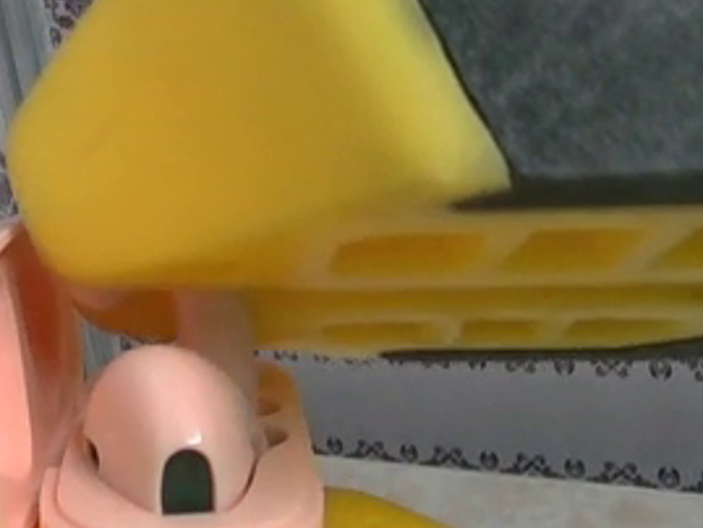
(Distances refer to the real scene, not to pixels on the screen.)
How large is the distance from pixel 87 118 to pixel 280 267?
0.018 m

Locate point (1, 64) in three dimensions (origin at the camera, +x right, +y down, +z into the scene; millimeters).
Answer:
(-272, -155, 765)

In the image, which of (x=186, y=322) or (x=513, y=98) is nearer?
(x=513, y=98)

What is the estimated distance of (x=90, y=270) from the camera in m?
0.074

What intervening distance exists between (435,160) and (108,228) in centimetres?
2.7

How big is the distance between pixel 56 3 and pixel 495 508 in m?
0.476

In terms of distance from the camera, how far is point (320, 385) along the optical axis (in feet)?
2.648

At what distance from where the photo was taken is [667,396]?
71.3 centimetres

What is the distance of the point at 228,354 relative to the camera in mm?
80

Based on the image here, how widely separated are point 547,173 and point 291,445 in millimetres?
33

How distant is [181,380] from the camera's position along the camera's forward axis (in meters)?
0.072

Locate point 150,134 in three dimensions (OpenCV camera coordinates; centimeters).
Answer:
(-1.4, -0.9, 7.0)

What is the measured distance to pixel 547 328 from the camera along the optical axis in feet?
0.318

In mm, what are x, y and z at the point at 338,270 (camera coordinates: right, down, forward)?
(-1, 0, 72)

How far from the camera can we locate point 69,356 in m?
0.093

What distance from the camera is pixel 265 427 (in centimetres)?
8.3

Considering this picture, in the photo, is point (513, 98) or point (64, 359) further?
point (64, 359)

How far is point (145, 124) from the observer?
7.0 cm

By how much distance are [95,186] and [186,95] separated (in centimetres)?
1.1

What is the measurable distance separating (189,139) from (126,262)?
1.1cm
